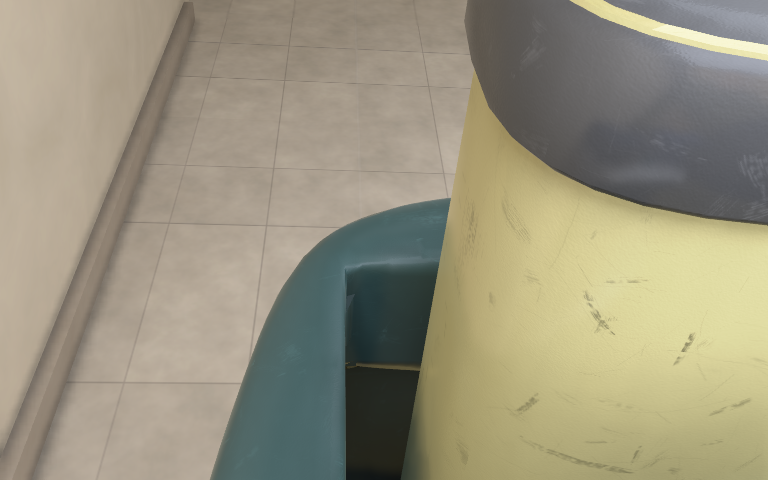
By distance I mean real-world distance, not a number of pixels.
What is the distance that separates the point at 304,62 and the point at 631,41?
9.738 feet

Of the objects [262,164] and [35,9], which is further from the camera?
[262,164]

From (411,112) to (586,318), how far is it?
8.642 feet

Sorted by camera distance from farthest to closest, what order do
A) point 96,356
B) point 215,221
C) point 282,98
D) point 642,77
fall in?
1. point 282,98
2. point 215,221
3. point 96,356
4. point 642,77

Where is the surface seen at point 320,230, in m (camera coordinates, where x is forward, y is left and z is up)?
(2.173, 0.201, 0.030)

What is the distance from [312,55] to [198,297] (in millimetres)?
1459

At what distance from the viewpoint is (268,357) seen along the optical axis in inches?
10.01

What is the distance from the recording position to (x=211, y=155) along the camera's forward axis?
241.9cm

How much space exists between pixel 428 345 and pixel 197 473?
4.845 feet

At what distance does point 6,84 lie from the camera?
1432 mm

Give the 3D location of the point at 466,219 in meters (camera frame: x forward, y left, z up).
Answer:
(0.167, -0.020, 0.005)

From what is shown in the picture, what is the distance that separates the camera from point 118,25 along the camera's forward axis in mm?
2165

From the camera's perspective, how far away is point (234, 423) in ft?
0.773

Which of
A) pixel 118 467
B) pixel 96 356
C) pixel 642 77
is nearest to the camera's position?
pixel 642 77

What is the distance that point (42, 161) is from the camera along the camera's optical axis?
162.0 cm

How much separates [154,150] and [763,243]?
8.130 ft

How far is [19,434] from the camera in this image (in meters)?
1.488

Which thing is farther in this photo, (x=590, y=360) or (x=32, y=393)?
(x=32, y=393)

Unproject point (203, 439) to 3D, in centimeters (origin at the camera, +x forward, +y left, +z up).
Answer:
(161.0, 42.3, -46.8)

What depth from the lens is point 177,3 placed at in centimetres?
297.0

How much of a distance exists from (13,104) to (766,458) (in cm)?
160.7

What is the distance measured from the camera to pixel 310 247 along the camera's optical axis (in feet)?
6.931

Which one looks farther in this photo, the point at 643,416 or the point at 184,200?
the point at 184,200
